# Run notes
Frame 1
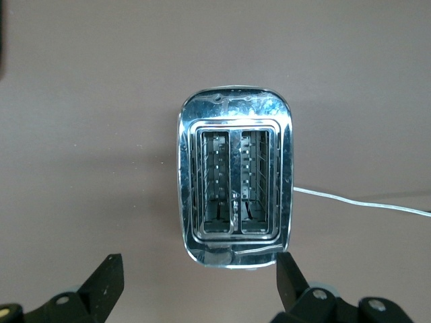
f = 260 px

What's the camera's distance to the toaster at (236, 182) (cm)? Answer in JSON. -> {"estimate_cm": 34.2}
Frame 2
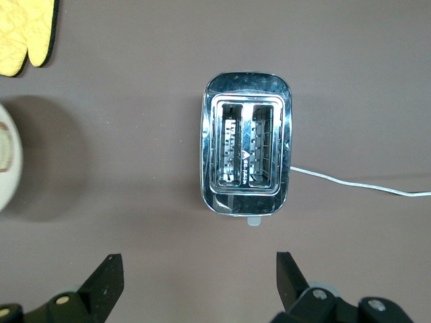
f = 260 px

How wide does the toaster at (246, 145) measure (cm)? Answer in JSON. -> {"estimate_cm": 15.4}
